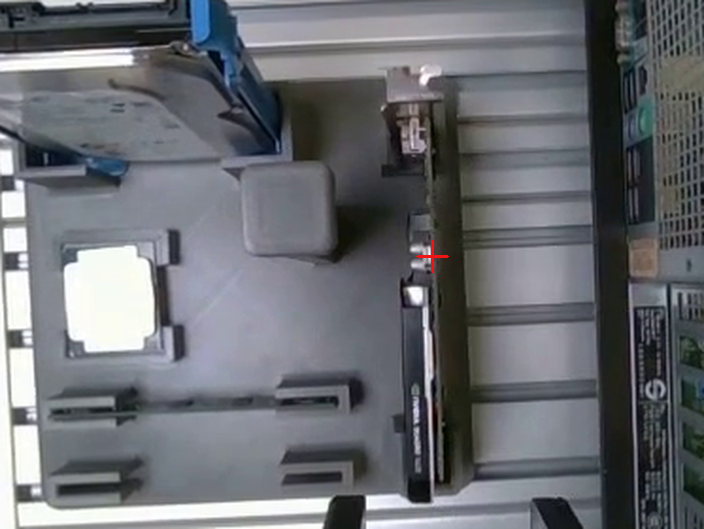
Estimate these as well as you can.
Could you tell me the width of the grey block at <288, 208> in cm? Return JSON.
{"estimate_cm": 2.9}
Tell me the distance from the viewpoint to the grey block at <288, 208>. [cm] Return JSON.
{"estimate_cm": 23.3}
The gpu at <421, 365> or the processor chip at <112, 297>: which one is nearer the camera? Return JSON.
{"estimate": "gpu"}
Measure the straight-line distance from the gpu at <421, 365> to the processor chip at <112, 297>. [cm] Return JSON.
{"estimate_cm": 15.8}
